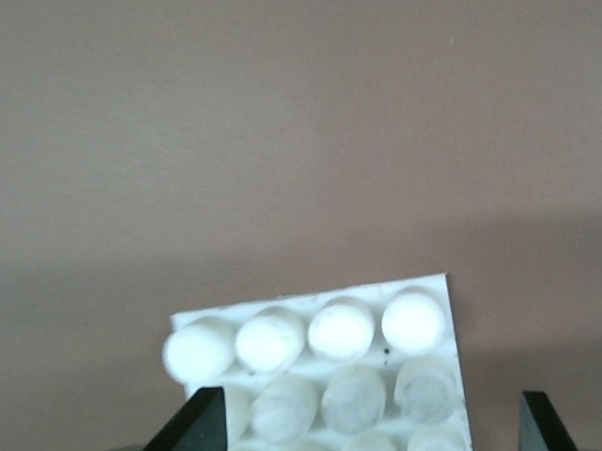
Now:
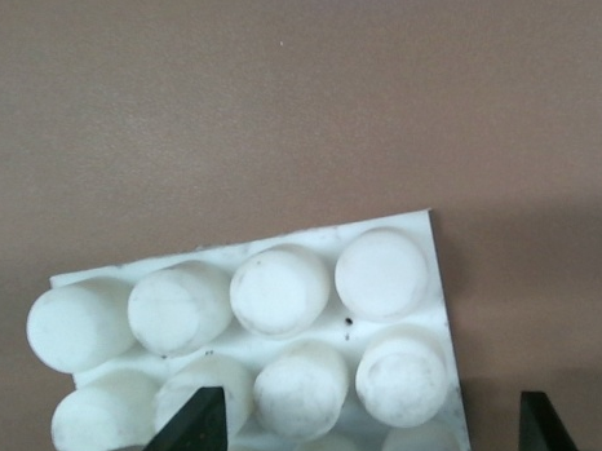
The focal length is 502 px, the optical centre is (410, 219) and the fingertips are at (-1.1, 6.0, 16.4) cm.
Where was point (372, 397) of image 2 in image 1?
[406, 407]
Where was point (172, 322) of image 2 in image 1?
[268, 352]
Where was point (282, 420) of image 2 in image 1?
[343, 421]
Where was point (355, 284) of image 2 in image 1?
[395, 328]
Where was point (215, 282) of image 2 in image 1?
[295, 324]
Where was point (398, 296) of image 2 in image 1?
[424, 336]
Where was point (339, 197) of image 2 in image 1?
[381, 262]
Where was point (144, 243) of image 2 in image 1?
[240, 292]
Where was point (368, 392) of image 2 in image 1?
[403, 403]
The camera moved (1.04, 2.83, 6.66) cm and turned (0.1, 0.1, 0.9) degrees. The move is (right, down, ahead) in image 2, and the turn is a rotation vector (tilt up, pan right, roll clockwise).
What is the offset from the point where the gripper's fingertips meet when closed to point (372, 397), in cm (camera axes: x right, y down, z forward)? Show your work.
Same point in image 1: (406, 407)
Lens distortion: small
With the camera's turn undone = (406, 407) rotated by (-0.1, -0.1, -0.9) degrees = (408, 408)
Disparity in x = 408 - 372 = 36 px
Pixels from centre = 408 - 410 = -2 px
Depth = (focal length * move right - pixels from centre * move ahead) / disparity = (502 * 1.04 - (-2) * 6.66) / 36 = (522.08 - (-13.32)) / 36 = 535.4 / 36 = 14.9 cm
Right of the camera = (x - centre x) * depth / focal length = (372 - 410) * 14.9 / 502 = -1.1 cm
Down from the camera = (y - centre y) * depth / focal length = (397 - 219) * 14.9 / 502 = 5.3 cm
From the fingertips = (right, down, depth) - fingertips = (-1.1, 5.3, 14.9) - (-1.1, 6.0, 16.4) = (0.0, -0.7, -1.5) cm
Would the fingertips close on that exact spot? yes
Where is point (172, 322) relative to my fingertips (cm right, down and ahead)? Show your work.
Same point in image 1: (268, 352)
Lens distortion: small
With the camera's turn undone = (268, 352) rotated by (-0.1, -0.1, -0.9) degrees = (269, 355)
Disparity in x = 269 - 172 = 97 px
Pixels from centre = 269 - 410 = -141 px
Depth = (focal length * move right - pixels from centre * move ahead) / disparity = (502 * 1.04 - (-141) * 6.66) / 97 = (522.08 - (-939.06)) / 97 = 1461.14 / 97 = 15.1 cm
Right of the camera = (x - centre x) * depth / focal length = (172 - 410) * 15.1 / 502 = -7.2 cm
Down from the camera = (y - centre y) * depth / focal length = (322 - 219) * 15.1 / 502 = 3.1 cm
From the fingertips = (right, down, depth) - fingertips = (-7.2, 3.1, 15.1) - (-1.1, 6.0, 16.4) = (-6.1, -2.9, -1.3) cm
Would the fingertips close on that exact spot? no
